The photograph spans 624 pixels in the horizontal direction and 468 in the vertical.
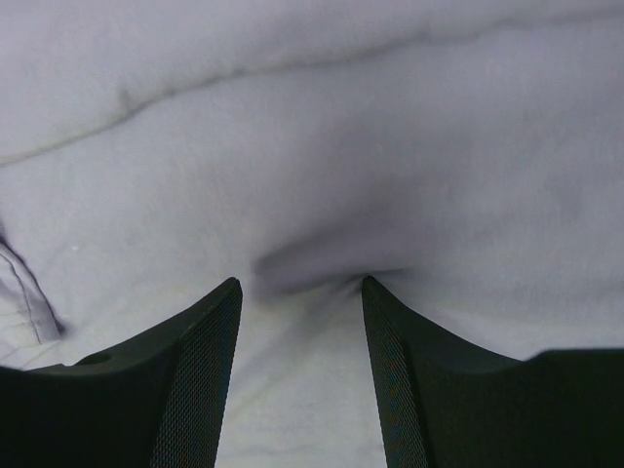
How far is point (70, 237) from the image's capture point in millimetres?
176

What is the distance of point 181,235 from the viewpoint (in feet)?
0.53

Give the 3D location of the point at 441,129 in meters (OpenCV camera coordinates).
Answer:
(0.041, -0.035, 0.124)

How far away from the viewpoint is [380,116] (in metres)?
0.13

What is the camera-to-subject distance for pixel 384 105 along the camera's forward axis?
125 millimetres

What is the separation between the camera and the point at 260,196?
5.80 inches

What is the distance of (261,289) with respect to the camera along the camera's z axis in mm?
164

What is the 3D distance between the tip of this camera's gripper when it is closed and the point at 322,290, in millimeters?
12

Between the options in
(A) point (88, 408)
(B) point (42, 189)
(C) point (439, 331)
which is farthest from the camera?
(B) point (42, 189)

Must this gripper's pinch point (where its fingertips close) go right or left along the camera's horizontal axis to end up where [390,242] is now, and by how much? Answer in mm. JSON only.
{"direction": "right", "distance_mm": 34}

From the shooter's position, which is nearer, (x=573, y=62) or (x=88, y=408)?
(x=88, y=408)

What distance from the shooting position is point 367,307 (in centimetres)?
14.2

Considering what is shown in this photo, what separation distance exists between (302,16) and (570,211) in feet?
0.35

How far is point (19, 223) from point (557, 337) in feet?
0.78

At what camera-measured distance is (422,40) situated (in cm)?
11.5

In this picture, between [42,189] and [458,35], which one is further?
[42,189]

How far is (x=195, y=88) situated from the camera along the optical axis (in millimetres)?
136

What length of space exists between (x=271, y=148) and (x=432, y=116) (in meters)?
0.06

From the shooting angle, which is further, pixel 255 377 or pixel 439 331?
pixel 255 377

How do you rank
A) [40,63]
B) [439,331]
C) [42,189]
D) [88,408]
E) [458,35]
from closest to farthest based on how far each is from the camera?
1. [88,408]
2. [439,331]
3. [458,35]
4. [40,63]
5. [42,189]

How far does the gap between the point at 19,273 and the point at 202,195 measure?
0.12m

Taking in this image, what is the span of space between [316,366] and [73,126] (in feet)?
0.47

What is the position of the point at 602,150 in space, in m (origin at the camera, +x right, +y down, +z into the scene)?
(0.088, -0.026, 0.117)

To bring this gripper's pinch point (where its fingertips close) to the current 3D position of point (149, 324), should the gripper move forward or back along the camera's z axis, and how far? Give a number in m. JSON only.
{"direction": "forward", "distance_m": 0.038}

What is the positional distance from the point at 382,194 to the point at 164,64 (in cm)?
9.0

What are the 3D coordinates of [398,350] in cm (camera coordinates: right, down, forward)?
(1.9, 2.6, 8.8)

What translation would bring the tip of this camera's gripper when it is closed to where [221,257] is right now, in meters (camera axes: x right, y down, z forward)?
(-0.034, -0.010, 0.013)
